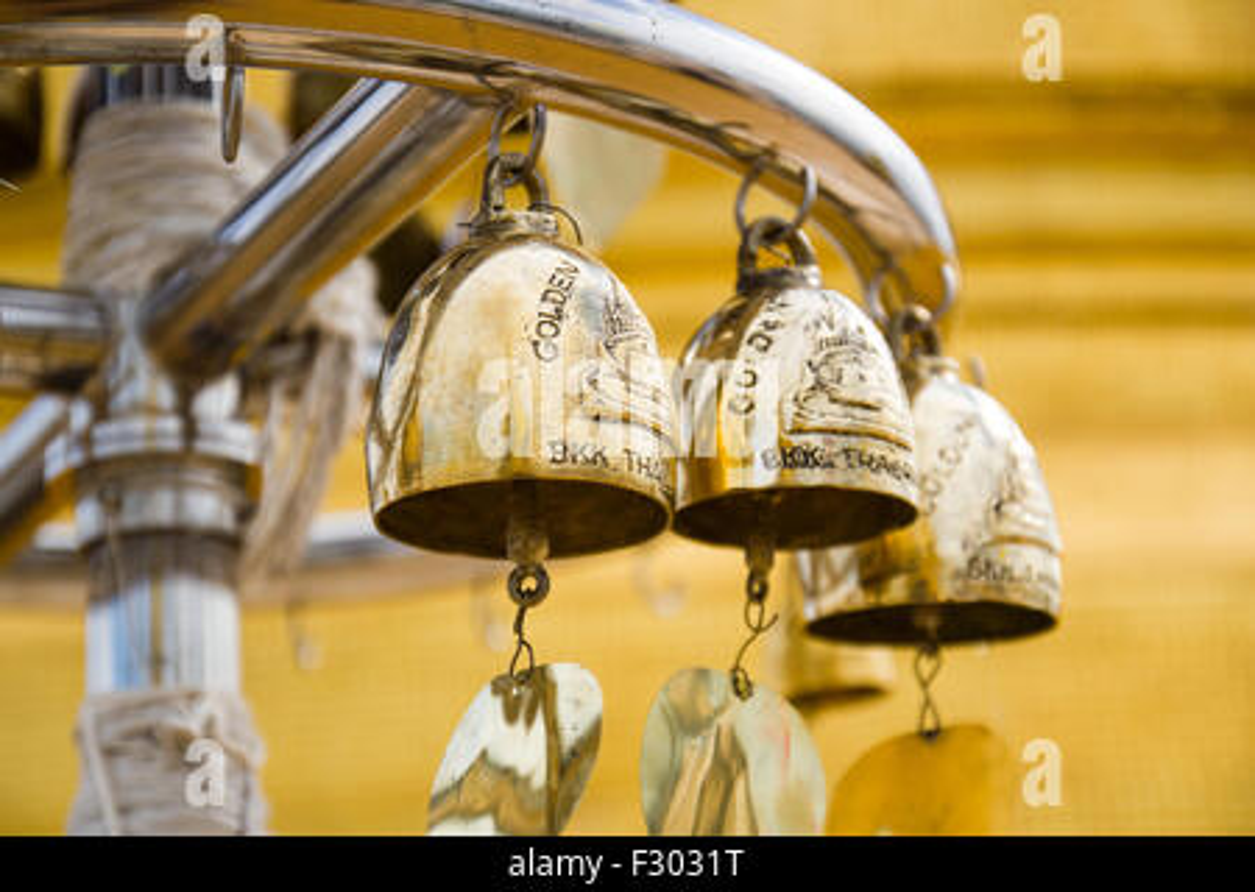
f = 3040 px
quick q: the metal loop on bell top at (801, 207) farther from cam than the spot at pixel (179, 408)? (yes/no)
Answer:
No
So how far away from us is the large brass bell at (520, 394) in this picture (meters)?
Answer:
0.608
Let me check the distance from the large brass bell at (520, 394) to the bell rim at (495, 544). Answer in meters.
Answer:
0.062
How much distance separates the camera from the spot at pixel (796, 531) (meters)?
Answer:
0.698
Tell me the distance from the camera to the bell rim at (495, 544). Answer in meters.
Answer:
0.660
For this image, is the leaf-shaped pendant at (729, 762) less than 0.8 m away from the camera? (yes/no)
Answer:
Yes
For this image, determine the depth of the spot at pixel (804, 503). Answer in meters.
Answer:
0.694
